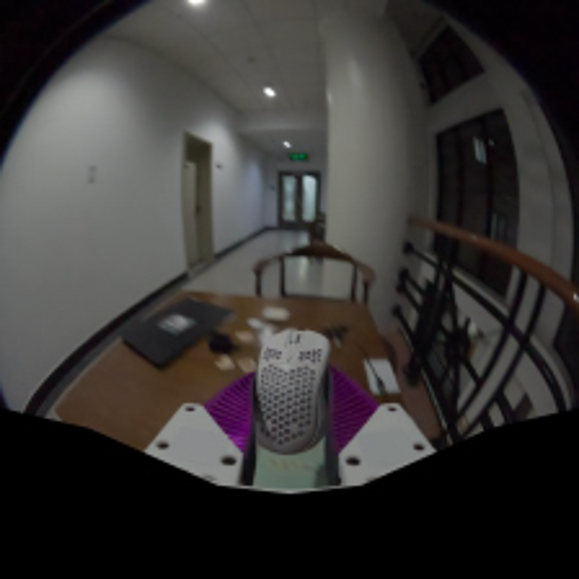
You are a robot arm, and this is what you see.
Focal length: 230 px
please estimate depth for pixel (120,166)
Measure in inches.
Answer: 55
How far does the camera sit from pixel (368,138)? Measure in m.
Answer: 1.23
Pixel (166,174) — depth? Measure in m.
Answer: 2.19
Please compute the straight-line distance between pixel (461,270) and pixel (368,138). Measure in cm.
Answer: 442
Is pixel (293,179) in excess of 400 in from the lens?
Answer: No
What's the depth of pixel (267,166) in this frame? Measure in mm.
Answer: 6356
